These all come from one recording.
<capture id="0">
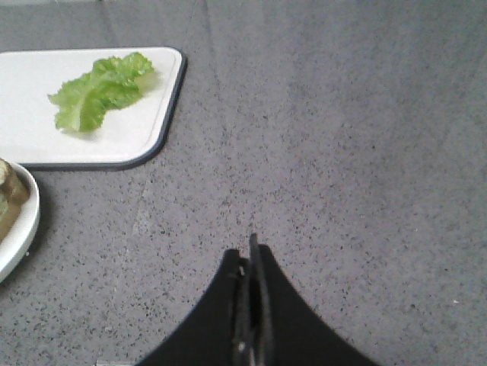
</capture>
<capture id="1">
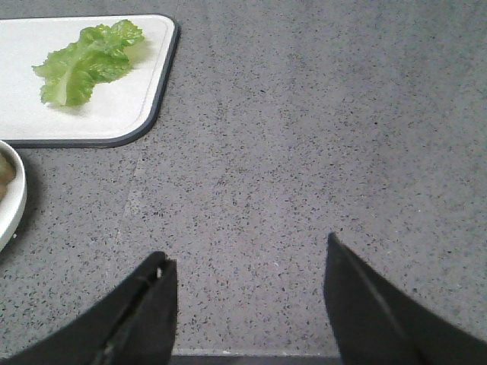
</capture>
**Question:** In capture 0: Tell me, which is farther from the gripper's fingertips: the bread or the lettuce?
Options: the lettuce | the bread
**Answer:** the lettuce

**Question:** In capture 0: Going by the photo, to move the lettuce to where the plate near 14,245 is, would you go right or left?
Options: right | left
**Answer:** left

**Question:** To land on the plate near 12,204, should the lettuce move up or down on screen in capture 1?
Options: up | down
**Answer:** down

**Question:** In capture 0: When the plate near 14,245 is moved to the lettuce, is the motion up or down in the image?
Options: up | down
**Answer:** up

